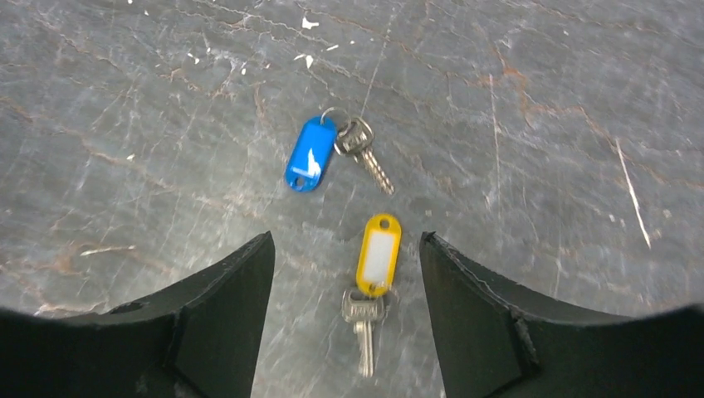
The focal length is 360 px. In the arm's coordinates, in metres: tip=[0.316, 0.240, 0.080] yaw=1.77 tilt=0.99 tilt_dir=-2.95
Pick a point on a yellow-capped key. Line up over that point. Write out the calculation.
Yellow-capped key: at (374, 265)
Where the gripper would land: (346, 239)
Gap right in the image ≈ 0.016 m
Gap up in the image ≈ -0.015 m
Image right, in the arm's axes = (cos(yaw), sin(yaw)) = (cos(1.77), sin(1.77)) = (-0.198, 0.980)
Image up, in the arm's axes = (-sin(yaw), cos(yaw)) = (-0.980, -0.198)
Move = gap right × image right + gap up × image up = 0.016 × (-0.198, 0.980) + (-0.015) × (-0.980, -0.198) = (0.012, 0.019) m
New position = tip + move = (0.316, 0.240) + (0.012, 0.019) = (0.328, 0.259) m
Length of the move = √(0.012² + 0.019²) = 0.022 m
Lined up already (within 0.02 m)? 0.022 ≥ 0.02, so no
